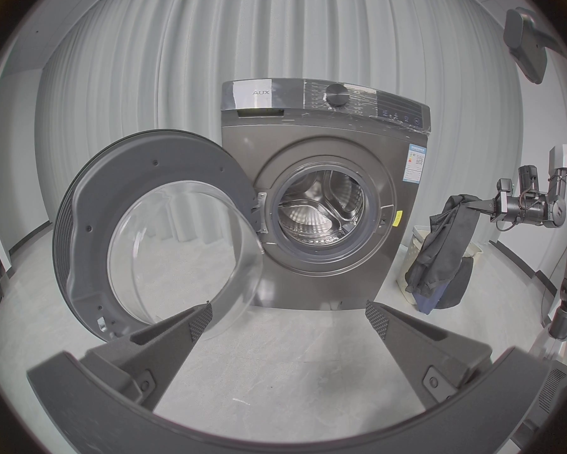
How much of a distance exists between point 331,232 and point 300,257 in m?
0.341

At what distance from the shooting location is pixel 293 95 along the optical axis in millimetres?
325

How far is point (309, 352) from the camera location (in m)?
0.522

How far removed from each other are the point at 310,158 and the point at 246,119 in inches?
7.64

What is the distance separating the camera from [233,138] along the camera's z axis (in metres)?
0.389

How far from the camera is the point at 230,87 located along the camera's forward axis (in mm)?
323

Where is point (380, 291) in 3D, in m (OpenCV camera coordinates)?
(0.521, 0.352, 0.774)

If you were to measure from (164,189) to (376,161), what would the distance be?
487 mm

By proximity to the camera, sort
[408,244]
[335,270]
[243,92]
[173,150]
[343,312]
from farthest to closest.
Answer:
[408,244], [343,312], [335,270], [243,92], [173,150]

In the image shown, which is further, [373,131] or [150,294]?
[373,131]

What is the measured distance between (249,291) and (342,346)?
0.485m

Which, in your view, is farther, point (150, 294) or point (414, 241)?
point (414, 241)

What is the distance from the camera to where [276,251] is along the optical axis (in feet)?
1.801

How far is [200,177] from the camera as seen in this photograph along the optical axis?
0.265 meters

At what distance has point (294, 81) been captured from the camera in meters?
0.314

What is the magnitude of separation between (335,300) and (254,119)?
2.313ft

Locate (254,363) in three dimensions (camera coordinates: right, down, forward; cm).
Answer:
(-10.3, 48.9, 48.0)

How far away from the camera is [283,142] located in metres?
0.387

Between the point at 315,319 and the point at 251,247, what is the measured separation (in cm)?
51.5

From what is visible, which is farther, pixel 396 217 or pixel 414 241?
pixel 414 241

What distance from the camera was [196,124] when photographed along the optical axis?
79.4 centimetres

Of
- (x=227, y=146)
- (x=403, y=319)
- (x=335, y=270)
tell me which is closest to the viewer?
(x=403, y=319)

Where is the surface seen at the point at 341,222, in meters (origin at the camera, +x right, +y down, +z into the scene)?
(0.293, -0.024, 0.798)
